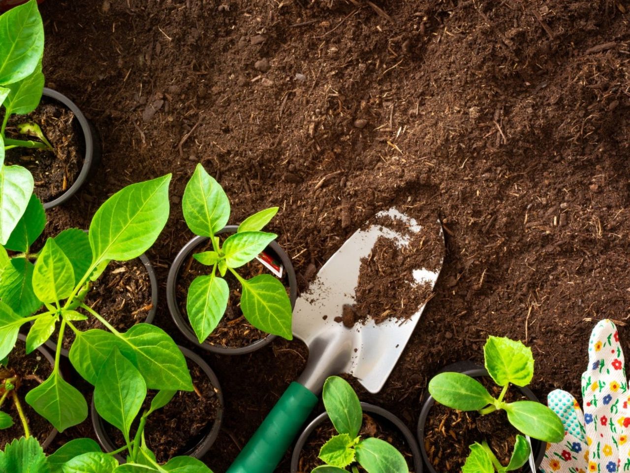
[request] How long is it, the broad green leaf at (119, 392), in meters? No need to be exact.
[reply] 0.05 meters
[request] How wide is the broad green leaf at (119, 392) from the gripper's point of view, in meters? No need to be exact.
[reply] 0.03 meters
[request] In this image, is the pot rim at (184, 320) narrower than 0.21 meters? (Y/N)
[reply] Y
